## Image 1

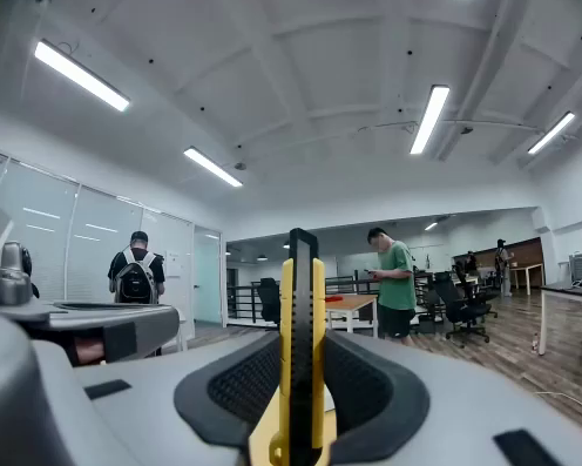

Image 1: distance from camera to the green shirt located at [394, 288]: 1.63 meters.
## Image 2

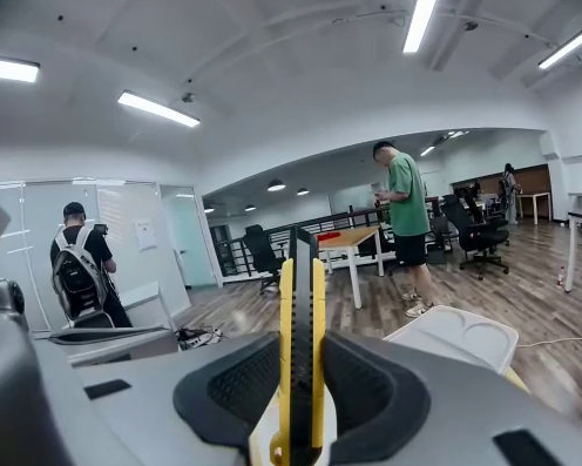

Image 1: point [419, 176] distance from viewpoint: 3.25 meters.
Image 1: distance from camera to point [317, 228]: 3.75 meters.
